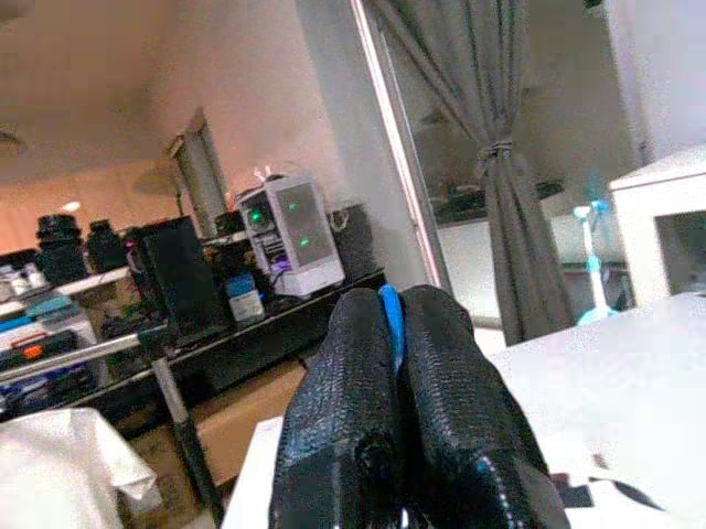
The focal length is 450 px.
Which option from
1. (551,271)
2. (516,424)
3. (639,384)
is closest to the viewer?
(516,424)

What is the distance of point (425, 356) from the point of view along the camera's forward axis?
0.070m

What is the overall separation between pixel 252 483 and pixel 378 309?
542 mm

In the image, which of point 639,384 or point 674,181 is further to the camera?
point 674,181

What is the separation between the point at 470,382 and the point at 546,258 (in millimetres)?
1365

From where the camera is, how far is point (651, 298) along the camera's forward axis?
2.867 feet

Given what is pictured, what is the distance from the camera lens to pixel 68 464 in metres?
0.851

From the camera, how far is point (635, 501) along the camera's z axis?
356mm

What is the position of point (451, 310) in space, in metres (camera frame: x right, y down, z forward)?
(0.019, 0.009, 0.084)

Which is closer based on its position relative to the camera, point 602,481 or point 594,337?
point 602,481

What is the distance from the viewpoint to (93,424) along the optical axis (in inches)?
34.79

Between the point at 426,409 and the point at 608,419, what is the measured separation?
502mm

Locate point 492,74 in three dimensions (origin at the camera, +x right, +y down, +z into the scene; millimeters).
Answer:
(414, -546, 1297)

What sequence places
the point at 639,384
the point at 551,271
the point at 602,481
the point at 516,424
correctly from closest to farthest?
1. the point at 516,424
2. the point at 602,481
3. the point at 639,384
4. the point at 551,271

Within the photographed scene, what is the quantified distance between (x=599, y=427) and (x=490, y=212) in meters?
1.034

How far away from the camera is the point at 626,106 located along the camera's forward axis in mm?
1168

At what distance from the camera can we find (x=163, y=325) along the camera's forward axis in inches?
29.61

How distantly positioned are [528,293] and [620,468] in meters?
1.016

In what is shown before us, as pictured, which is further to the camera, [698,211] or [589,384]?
[698,211]

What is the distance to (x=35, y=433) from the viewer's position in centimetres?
83.5

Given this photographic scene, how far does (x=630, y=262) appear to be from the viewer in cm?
88.4

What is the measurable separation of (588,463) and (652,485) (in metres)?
0.053

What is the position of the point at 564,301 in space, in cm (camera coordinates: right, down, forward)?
(63.3, 12.3, 131.7)
